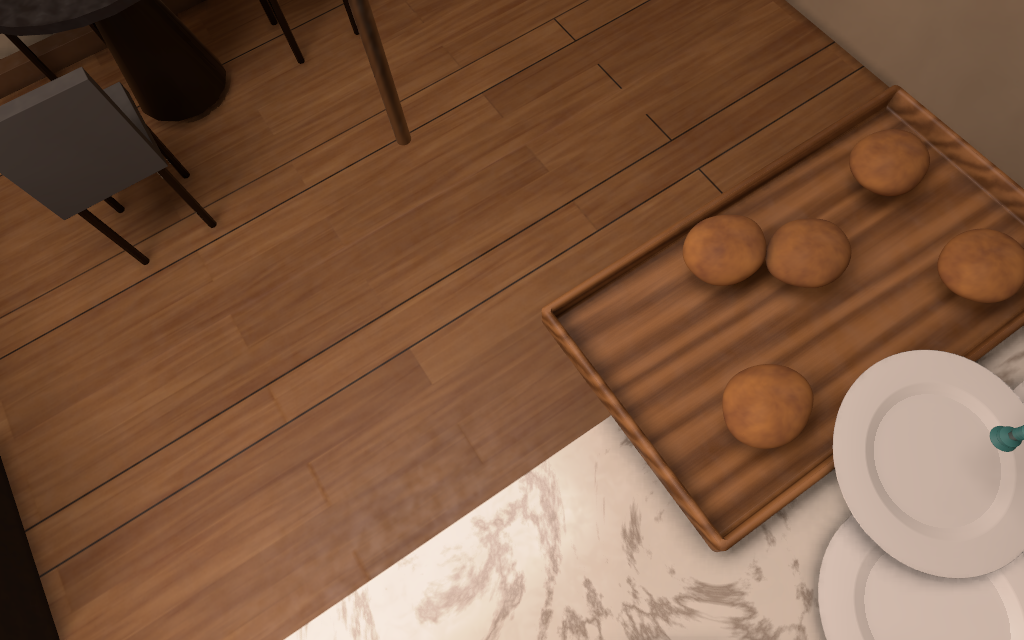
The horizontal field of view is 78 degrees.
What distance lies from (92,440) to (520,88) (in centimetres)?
191.2

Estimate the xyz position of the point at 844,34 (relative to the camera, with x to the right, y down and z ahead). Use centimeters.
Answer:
(125.9, -108.1, 237.5)

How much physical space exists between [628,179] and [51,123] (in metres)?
1.71

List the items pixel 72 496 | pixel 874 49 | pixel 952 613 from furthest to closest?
pixel 874 49, pixel 72 496, pixel 952 613

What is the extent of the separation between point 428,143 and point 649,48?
3.123 ft

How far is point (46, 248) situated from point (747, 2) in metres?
2.83

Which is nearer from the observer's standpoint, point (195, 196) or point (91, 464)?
point (91, 464)

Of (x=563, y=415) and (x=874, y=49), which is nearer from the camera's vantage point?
(x=563, y=415)

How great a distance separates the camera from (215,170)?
235.0 centimetres

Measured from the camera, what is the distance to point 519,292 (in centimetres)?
209.3

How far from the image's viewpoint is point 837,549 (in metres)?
0.90

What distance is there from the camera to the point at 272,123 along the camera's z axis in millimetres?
2421

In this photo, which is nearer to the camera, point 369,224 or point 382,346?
point 382,346

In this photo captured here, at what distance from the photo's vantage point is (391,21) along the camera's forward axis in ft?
8.51

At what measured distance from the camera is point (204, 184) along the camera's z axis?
232.8 cm

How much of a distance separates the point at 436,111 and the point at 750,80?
47.19 inches

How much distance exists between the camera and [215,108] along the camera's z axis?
2465 millimetres

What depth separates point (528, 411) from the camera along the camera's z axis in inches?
76.26

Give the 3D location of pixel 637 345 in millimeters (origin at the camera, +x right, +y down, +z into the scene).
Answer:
(207, 42, 1033)

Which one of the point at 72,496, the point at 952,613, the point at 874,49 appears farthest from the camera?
the point at 874,49

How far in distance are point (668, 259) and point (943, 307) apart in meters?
0.45

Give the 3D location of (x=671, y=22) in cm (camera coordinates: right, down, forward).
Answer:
(63.8, -119.0, 251.0)

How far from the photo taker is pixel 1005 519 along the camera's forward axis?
88.7 centimetres
